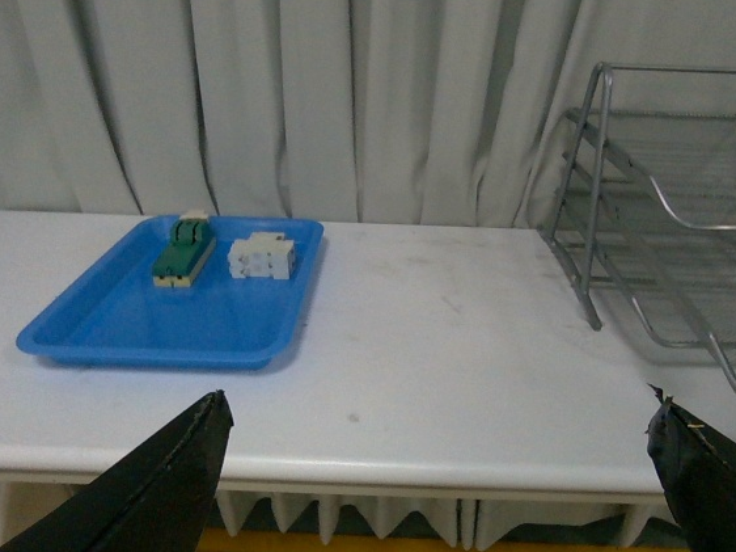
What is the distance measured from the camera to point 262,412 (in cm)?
46.2

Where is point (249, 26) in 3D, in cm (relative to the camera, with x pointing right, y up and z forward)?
(-14.7, 31.1, 66.1)

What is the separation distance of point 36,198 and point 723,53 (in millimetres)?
995

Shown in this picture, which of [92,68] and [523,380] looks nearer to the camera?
[523,380]

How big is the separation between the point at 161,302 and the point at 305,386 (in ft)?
0.77

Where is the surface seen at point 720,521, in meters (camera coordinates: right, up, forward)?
(0.055, -0.038, 0.079)

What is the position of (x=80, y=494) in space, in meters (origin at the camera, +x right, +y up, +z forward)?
(-0.039, -0.030, 0.072)

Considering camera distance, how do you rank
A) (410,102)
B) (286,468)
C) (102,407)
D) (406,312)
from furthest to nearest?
(410,102)
(406,312)
(102,407)
(286,468)

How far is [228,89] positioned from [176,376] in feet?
1.31

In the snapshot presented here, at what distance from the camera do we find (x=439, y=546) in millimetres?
1163

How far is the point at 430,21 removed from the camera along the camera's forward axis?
2.153 feet

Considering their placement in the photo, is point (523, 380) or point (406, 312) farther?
point (406, 312)

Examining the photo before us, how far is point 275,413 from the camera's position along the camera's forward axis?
1.510 feet

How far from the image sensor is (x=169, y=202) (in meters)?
0.81

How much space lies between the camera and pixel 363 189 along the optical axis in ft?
2.55

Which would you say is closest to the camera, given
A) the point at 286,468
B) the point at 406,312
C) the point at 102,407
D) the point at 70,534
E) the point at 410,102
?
the point at 70,534

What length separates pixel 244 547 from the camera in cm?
117.6

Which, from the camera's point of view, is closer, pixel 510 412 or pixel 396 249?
pixel 510 412

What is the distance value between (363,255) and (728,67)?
49.1cm

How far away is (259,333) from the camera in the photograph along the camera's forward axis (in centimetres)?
56.4

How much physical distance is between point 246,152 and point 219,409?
2.316ft

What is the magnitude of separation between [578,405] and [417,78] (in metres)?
0.46

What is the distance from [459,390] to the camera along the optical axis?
1.598 feet
